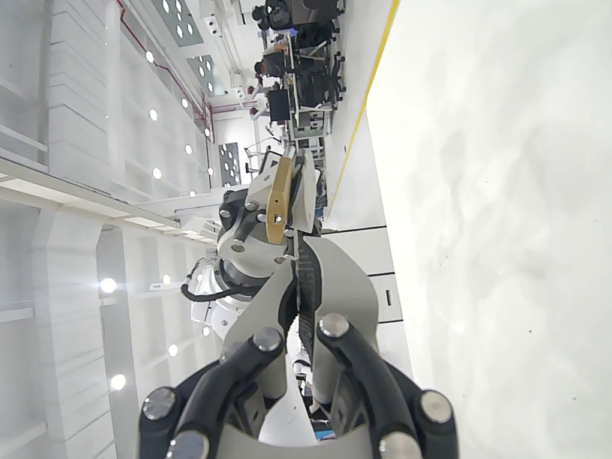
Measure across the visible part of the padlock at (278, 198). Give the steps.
Real size ≈ 5.5 cm
Endpoints: (272, 242), (285, 156)
Size in the image = sqrt((285 - 272)^2 + (242 - 156)^2) = 87 px
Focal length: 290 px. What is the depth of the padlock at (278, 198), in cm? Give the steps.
Depth = focal length * real size / size in the image = 290 * 5.5 / 87 = 18.3 cm
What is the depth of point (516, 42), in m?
0.19
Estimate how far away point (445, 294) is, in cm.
38.0
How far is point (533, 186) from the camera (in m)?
0.20
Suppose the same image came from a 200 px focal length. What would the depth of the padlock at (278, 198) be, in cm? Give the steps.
Depth = focal length * real size / size in the image = 200 * 5.5 / 87 = 12.6 cm
